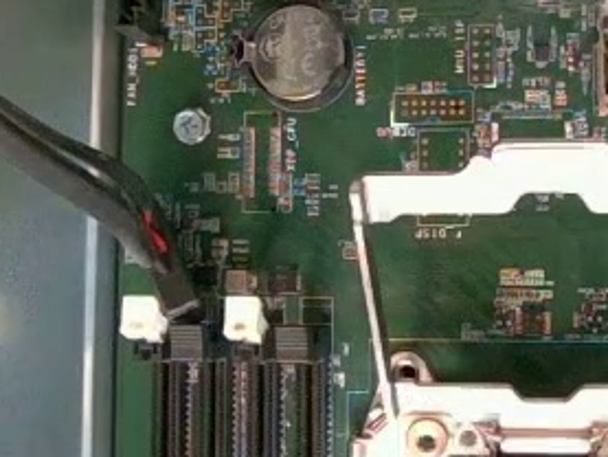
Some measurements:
1. Where along the depth axis is the green motherboard at (466, 14), counting from the camera? I need it in m. Digits only.
0.171
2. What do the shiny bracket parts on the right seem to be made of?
They seem to be made of metal.
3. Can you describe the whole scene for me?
A green circuit board fills most of the view, with a coin-shaped battery near the top and long dark slots with white latches at the bottom. Shiny metal parts sit on the right, and a black gripper finger with a red mark extends in from the left. A plain grey surface runs along the left edge.
4. Depth to pixel (516, 253), please. I need it in m. Digits only.
0.169
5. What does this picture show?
It shows a close-up of a green circuit board with a round battery, memory slots and metal brackets, with a dark gripper finger reaching in from the left.
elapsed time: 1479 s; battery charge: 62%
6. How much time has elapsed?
The elapsed time is 1479 s.
7. I want to know how far pixel (556, 352) is from the camera. I need it in m. Digits only.
0.167
